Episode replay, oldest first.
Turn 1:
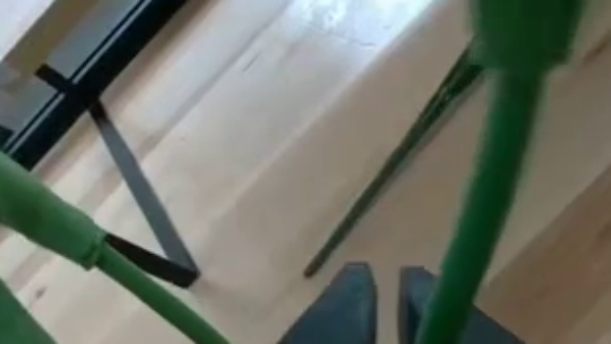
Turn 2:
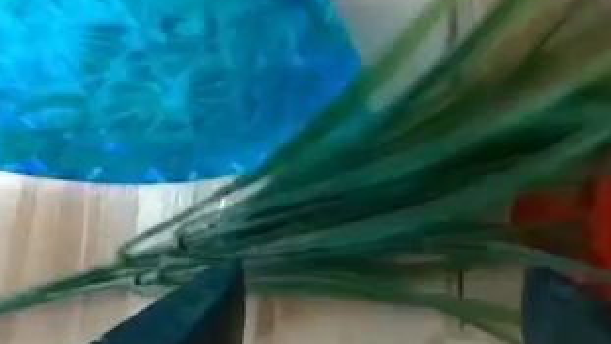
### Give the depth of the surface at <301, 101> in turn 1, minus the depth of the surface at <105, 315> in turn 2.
16.6 centimeters.

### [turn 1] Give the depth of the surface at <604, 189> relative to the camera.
23.3 centimeters.

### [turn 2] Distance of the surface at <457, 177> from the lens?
14.1 centimeters.

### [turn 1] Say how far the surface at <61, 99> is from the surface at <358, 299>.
42.5 centimeters.

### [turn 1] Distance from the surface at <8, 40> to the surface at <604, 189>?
22.4 centimeters.

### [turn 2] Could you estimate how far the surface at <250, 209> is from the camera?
16.4 centimeters.

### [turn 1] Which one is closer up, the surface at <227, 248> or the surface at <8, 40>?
The surface at <8, 40>.

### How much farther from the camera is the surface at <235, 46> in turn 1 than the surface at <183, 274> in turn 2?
23.5 centimeters.

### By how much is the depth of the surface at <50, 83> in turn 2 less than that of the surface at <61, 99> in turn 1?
36.7 centimeters.

